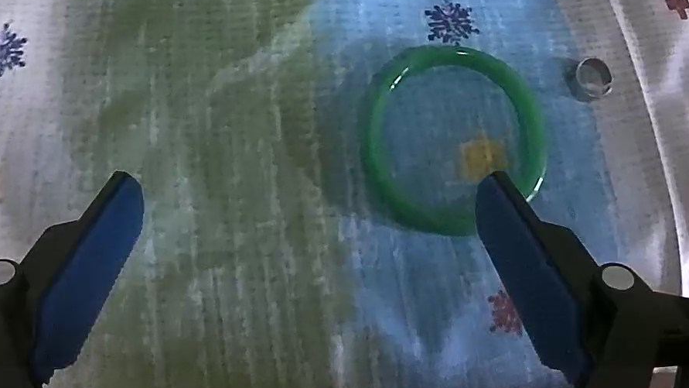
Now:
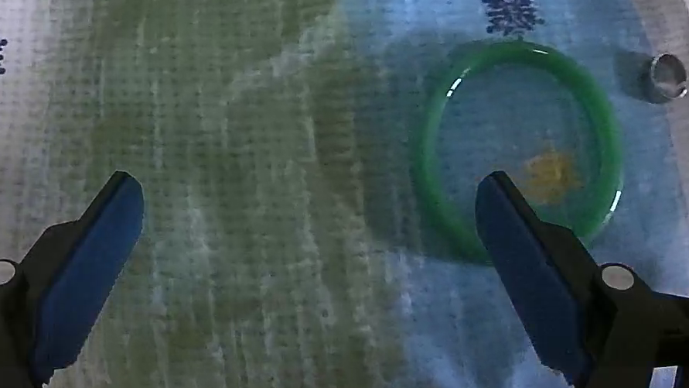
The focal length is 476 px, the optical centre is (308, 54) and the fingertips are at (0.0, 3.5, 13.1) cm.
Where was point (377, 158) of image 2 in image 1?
[332, 139]
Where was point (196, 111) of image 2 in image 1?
[185, 99]
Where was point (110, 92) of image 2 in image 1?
[114, 82]
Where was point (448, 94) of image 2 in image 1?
[392, 88]
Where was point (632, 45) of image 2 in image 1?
[560, 51]
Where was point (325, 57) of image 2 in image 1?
[292, 57]
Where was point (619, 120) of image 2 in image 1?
[546, 114]
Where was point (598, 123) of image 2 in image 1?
[525, 116]
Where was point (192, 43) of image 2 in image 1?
[183, 44]
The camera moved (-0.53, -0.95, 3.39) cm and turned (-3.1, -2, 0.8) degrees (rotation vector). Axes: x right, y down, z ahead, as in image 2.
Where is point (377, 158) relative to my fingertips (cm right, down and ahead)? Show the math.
Same point in image 1: (332, 139)
Lens distortion: small
With the camera's turn undone = (332, 139) rotated by (3.1, 2, -0.8) degrees = (349, 112)
Shift in y = 112 - 158 = -46 px
Pixels from centre = 112 - 54 = 58 px
Depth = (focal length * move down - pixels from centre * move ahead) / shift = (476 * (-0.95) - 58 * 3.39) / (-46) = (-452.2 - 196.62) / (-46) = -648.82 / (-46) = 14.1 cm
Right of the camera = (x - centre x) * depth / focal length = (377 - 308) * 14.1 / 476 = 2.0 cm
Down from the camera = (y - centre y) * depth / focal length = (158 - 54) * 14.1 / 476 = 3.1 cm
Offset = (right, down, depth) - fingertips = (2.0, 3.1, 14.1) - (0.0, 3.5, 13.1) = (2.0, -0.4, 1.0) cm
Would the fingertips close on that exact spot? maybe
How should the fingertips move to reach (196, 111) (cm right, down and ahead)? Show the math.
Same point in image 1: (185, 99)
Lens distortion: small
With the camera's turn undone = (185, 99) rotated by (3.1, 2, -0.8) degrees = (203, 74)
Shift in y = 74 - 111 = -37 px
Pixels from centre = 74 - 54 = 20 px
Depth = (focal length * move down - pixels from centre * move ahead) / shift = (476 * (-0.95) - 20 * 3.39) / (-37) = (-452.2 - 67.8) / (-37) = -520 / (-37) = 14.1 cm
Right of the camera = (x - centre x) * depth / focal length = (196 - 308) * 14.1 / 476 = -3.3 cm
Down from the camera = (y - centre y) * depth / focal length = (111 - 54) * 14.1 / 476 = 1.7 cm
Offset = (right, down, depth) - fingertips = (-3.3, 1.7, 14.1) - (0.0, 3.5, 13.1) = (-3.3, -1.8, 1.0) cm
Would the fingertips close on that exact spot? no
